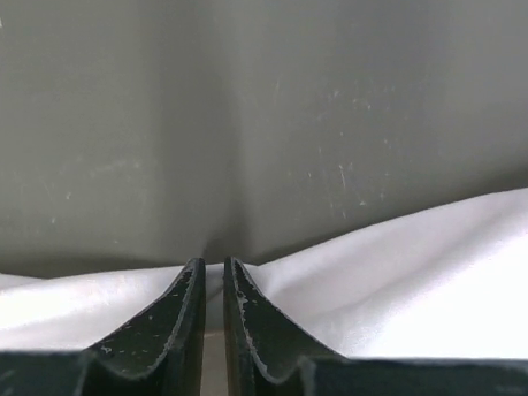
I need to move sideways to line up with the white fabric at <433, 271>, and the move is 7.1 centimeters right.
